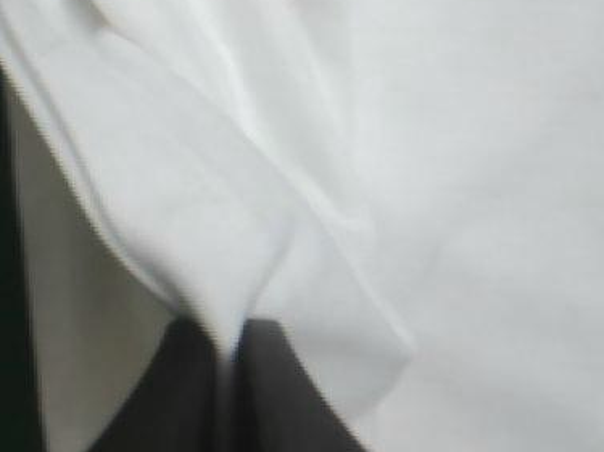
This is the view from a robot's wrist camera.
How far back from the lens is the spot at [289, 57]? Tell me briefly. Answer: Looks like 17.7 cm.
Judging from the image, how far is the spot at [206, 29] from the spot at [326, 443]? Tell me briefly. Answer: Straight line: 10.8 cm.
The spot at [206, 29] or the spot at [595, 274], which one's closer? Tell me briefly. Answer: The spot at [206, 29], I think.
Which is nearer in depth, the spot at [326, 443] or the spot at [226, 7]? Answer in a sentence. Answer: The nearer one is the spot at [326, 443].
Which is further off, the spot at [115, 111] or the spot at [432, 235]? Tell me briefly. Answer: The spot at [432, 235], by depth.
Estimate, in the real 3D scene, the distance from the spot at [289, 57] to the spot at [115, 111]. Answer in a sentence. Answer: I get 4.5 cm.
